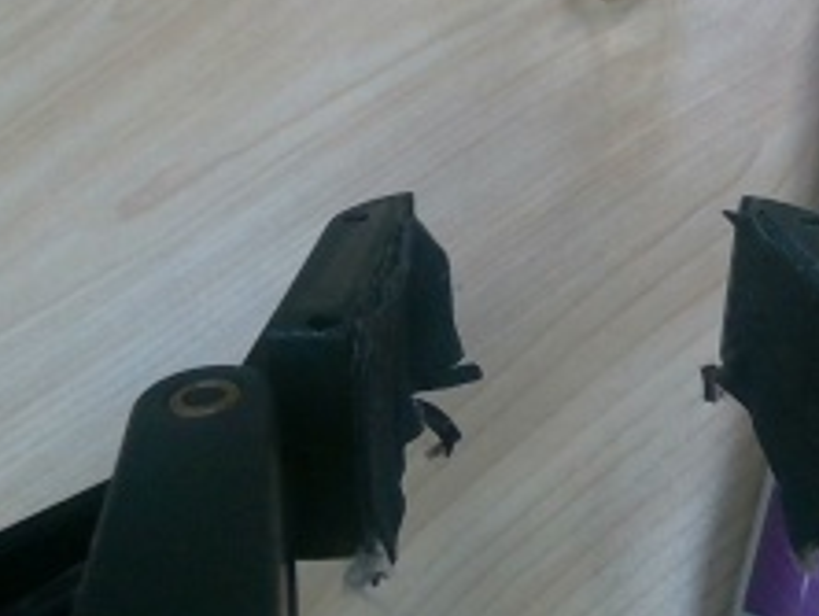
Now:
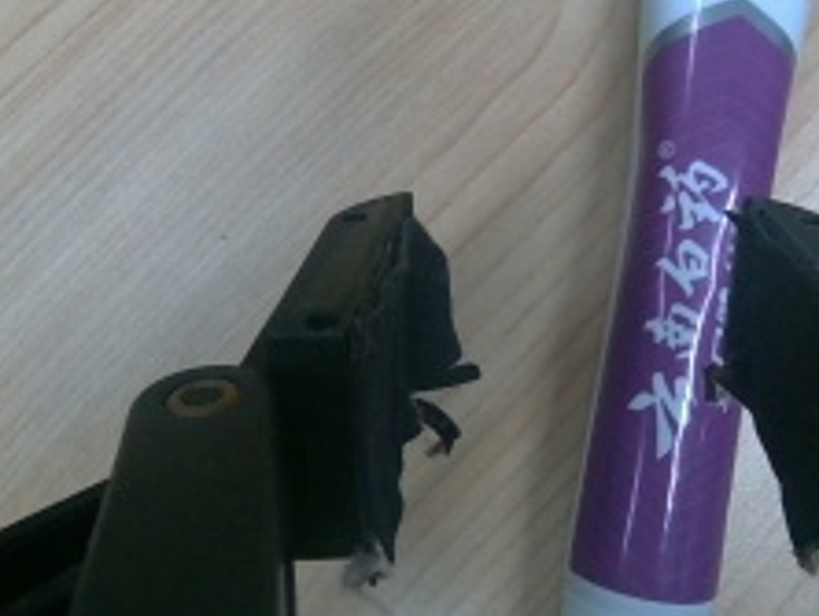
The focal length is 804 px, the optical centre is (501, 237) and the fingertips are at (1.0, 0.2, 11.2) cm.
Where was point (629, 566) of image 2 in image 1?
[804, 607]
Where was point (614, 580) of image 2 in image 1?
out of view
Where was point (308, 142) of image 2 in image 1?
[539, 222]
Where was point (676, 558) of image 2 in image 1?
out of view
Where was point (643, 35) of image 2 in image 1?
out of view
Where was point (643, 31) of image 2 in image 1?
out of view
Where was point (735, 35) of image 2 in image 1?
out of view
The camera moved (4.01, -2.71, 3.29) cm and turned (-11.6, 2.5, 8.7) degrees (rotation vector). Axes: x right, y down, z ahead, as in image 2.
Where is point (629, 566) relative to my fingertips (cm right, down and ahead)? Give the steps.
Match in image 1: (804, 607)
Lens distortion: small
Corrected for the turn = (804, 607) rotated by (11.6, -2.5, -8.7) degrees = (784, 378)
Parallax in y = 378 − 566 = -188 px
Pixels from centre = 378 − 237 = 141 px
Depth = (focal length × move down − pixels from centre × move ahead) ÷ parallax = (804 × (-2.71) − 141 × 3.29) ÷ (-188) = (-2178.84 − 463.89) ÷ (-188) = -2642.73 ÷ (-188) = 14.1 cm
Right of the camera = (x − centre x) × depth ÷ focal length = (629 − 501) × 14.1 ÷ 804 = 2.2 cm
Down from the camera = (y − centre y) × depth ÷ focal length = (566 − 237) × 14.1 ÷ 804 = 5.8 cm
From the fingertips = (right, down, depth) − fingertips = (2.2, 5.8, 14.1) − (1.0, 0.2, 11.2) = (1.2, 5.6, 2.9) cm
Between the fingers? no
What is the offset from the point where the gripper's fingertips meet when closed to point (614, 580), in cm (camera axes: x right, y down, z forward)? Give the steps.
Match in image 1: out of view, so can't triangulate
Depth by eye ≈ 14.4 cm
Right of the camera = (x − centre x) × depth ÷ focal length = (614 − 501) × 14.4 ÷ 804 = 2.0 cm
Down from the camera = (y − centre y) × depth ÷ focal length = (580 − 237) × 14.4 ÷ 804 = 6.1 cm
From the fingertips = (right, down, depth) − fingertips = (2.0, 6.1, 14.4) − (1.0, 0.2, 11.2) = (1.0, 5.9, 3.2) cm
Between the fingers? no
